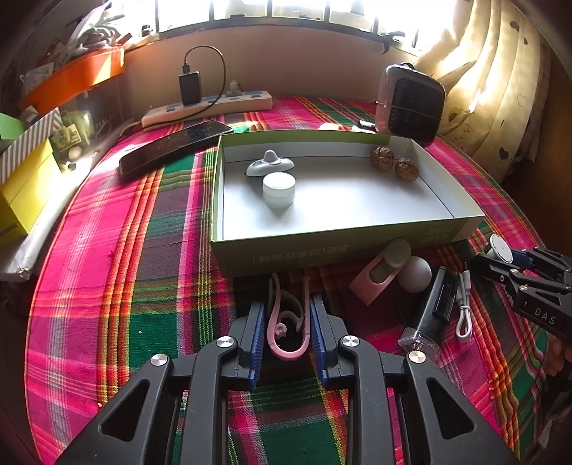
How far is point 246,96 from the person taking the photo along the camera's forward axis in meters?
0.351

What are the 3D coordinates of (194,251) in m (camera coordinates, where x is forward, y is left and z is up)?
(0.151, 0.066, -0.006)

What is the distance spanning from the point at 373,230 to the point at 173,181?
0.643 feet

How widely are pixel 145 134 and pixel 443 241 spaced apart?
0.464 metres

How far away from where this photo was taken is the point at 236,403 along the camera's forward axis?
9.1 cm

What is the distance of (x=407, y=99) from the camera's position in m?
0.241

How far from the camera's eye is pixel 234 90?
13.68 inches

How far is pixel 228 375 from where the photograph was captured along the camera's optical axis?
0.065m

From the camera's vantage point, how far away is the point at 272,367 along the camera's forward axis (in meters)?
0.105

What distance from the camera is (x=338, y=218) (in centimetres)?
17.6

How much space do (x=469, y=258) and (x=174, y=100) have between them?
64.4 cm

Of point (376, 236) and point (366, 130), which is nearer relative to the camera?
point (376, 236)

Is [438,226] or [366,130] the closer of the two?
[438,226]

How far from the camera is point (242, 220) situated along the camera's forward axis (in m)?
0.168

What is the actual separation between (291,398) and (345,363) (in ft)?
0.158

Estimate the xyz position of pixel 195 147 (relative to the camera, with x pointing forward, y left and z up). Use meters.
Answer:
(0.243, 0.114, 0.120)

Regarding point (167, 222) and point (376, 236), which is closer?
point (376, 236)

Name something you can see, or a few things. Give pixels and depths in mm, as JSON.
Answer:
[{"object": "pink hook clips", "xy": [286, 322], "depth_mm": 118}, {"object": "white jar", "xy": [279, 190], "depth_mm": 166}, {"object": "green box", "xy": [358, 247], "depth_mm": 135}]
